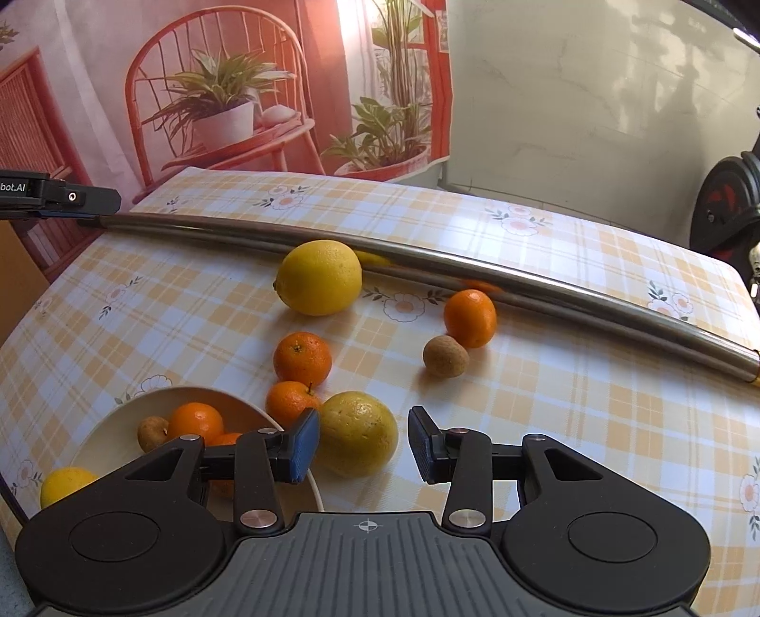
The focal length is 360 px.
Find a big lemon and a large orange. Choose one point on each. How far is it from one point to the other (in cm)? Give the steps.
Big lemon: at (320, 275), depth ≈ 24.1 cm
Large orange: at (199, 418), depth ≈ 18.8 cm
Difference across the image ≈ 11.2 cm
Depth difference = 24.1 - 18.8 = 5.3 cm
Straight-line distance = √(difference across the image² + depth difference²) = √(11.2² + 5.3²) = 12.4 cm
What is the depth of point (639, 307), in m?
0.206
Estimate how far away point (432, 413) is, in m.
0.213
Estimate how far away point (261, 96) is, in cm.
64.2
